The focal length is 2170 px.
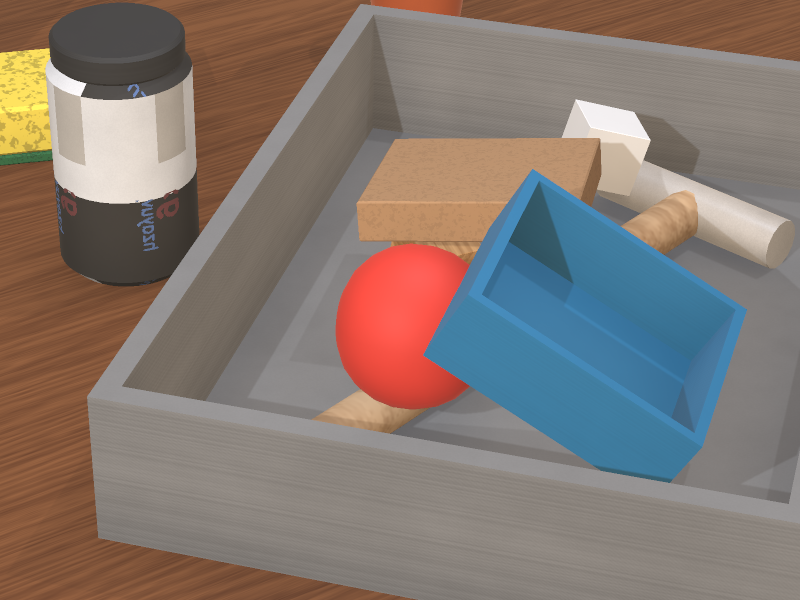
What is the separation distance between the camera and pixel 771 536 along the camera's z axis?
843 millimetres

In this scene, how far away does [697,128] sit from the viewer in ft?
3.925

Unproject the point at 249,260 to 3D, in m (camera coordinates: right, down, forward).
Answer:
(-0.073, -0.019, 1.056)

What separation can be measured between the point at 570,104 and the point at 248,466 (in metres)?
0.393

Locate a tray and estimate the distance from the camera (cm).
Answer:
(598,322), 97.0 cm

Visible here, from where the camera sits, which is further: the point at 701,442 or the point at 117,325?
the point at 117,325

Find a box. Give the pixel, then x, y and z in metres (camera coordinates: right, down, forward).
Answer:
(466, 184), at (0.032, -0.055, 1.038)

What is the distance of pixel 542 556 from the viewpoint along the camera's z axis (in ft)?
2.884

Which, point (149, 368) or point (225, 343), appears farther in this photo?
point (225, 343)

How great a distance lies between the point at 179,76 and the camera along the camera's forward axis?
106.5 cm

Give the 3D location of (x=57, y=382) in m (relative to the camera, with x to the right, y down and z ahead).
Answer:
(-0.164, 0.039, 1.039)

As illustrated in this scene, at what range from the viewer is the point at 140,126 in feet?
3.470

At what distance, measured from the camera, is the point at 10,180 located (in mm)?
1202

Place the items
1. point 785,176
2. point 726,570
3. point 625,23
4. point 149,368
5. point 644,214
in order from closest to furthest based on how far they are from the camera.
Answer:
1. point 726,570
2. point 149,368
3. point 644,214
4. point 785,176
5. point 625,23

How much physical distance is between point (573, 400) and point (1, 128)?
44.8cm

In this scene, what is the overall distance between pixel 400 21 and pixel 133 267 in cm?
22.4

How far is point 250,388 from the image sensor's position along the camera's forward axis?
103.2 cm

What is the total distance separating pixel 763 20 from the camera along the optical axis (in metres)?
1.388

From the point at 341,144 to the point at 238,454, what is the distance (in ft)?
1.092
